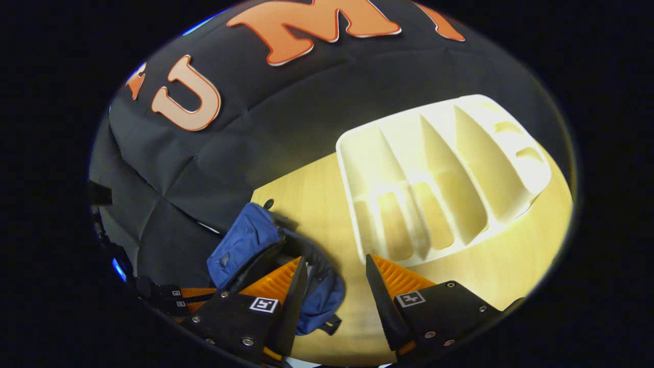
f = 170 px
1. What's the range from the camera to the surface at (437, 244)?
That's 9.5 in.
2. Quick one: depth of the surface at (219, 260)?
I'd say 12.7 in.
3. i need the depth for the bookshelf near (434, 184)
Approximately 12.2 in.
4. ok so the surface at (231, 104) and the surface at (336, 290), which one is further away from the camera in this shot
The farther one is the surface at (231, 104).
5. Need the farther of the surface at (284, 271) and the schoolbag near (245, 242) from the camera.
I think the schoolbag near (245, 242).
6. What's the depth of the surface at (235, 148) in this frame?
Estimated at 19.3 in.
